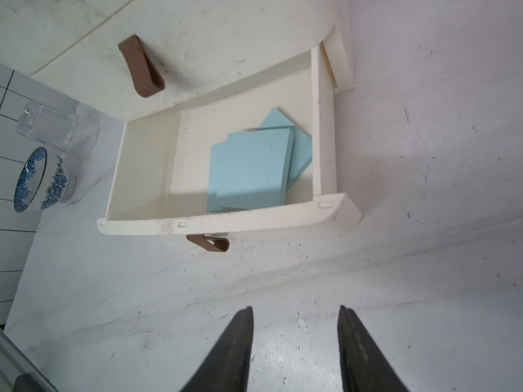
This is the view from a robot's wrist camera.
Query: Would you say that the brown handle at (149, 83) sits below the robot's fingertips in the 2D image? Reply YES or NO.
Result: NO.
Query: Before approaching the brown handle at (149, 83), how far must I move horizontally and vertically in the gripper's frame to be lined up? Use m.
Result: 0.108 metres to the left / 0.085 metres up.
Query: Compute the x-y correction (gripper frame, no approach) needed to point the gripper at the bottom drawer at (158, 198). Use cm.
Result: 17.9 centimetres to the left / 4.2 centimetres down.
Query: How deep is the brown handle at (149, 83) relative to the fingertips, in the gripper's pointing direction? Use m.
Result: 0.115 metres.
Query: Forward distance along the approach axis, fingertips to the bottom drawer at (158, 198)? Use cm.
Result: 19.1 centimetres.
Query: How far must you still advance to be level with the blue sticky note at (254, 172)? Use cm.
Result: 15.2 centimetres.
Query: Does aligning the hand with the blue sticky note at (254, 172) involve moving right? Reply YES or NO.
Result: NO.
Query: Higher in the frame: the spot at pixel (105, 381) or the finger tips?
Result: The finger tips.
